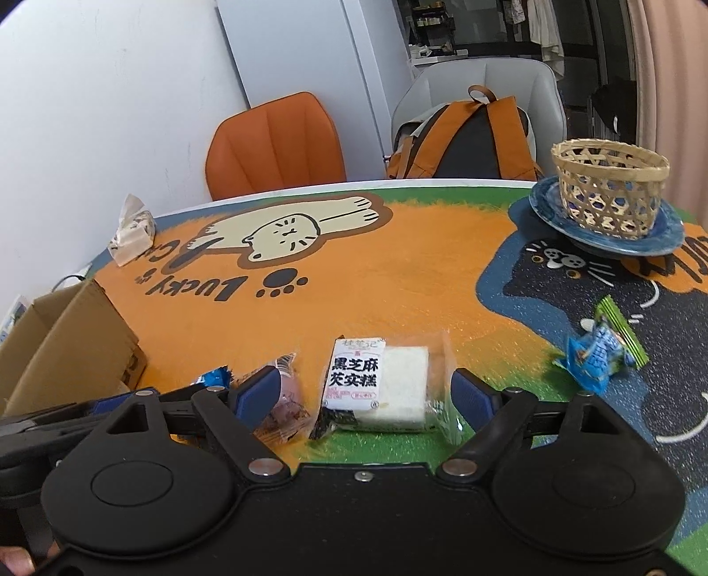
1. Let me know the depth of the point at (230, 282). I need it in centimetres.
roughly 33.9 cm
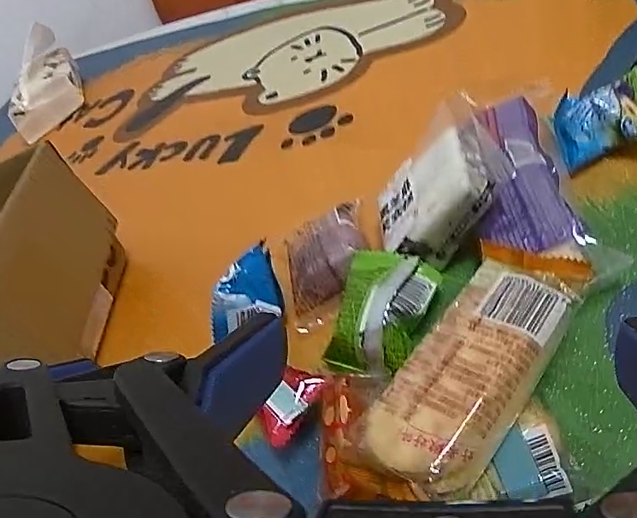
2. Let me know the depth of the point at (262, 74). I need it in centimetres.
roughly 52.9 cm
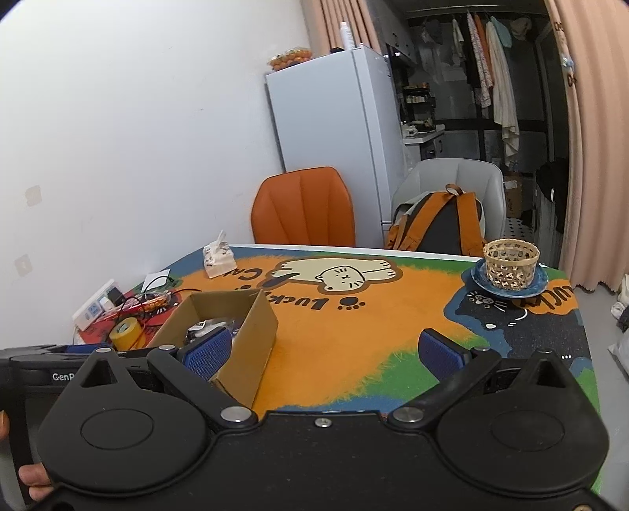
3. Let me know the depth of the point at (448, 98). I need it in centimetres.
roughly 267.9 cm
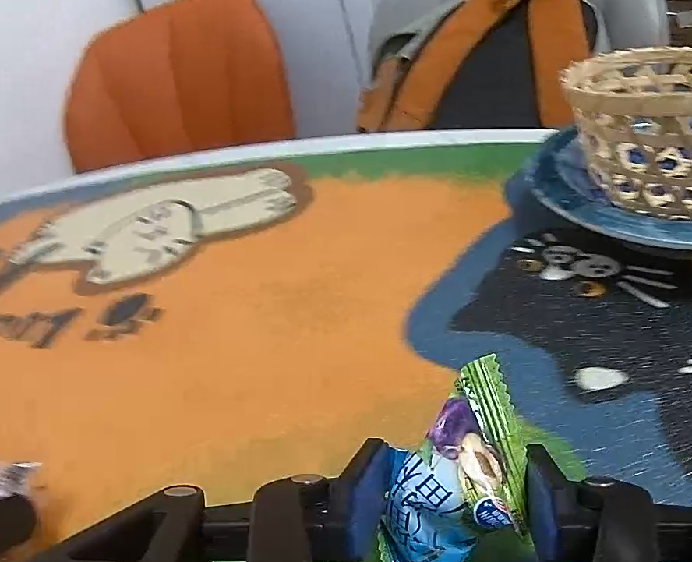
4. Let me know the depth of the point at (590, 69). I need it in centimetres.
roughly 27.6 cm
